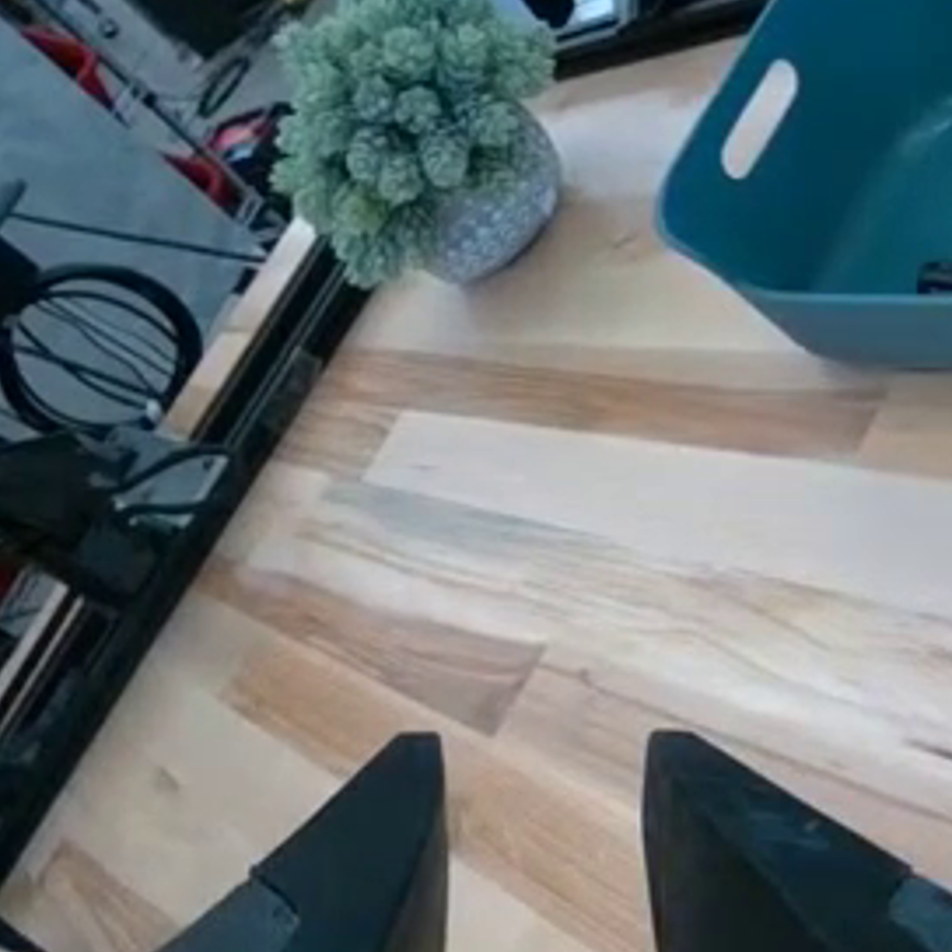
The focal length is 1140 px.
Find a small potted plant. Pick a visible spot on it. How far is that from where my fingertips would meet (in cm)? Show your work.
Where the fingertips would meet: pixel (537, 785), depth ≈ 10.9 cm
Small potted plant: pixel (421, 106), depth ≈ 49.2 cm
Forward = object depth - fingertip depth = 49.2 - 10.9 = 38.3 cm
Right of the fingertips ≈ -1.3 cm
Down from the fingertips ≈ -23.0 cm
Distance = sqrt(forward^2 + right^2 + down^2) = sqrt(38.3^2 + (-1.3)^2 + (-23.0)^2) = 44.7 cm
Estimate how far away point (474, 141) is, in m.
0.500
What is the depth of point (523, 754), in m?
0.405
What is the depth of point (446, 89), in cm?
49.6
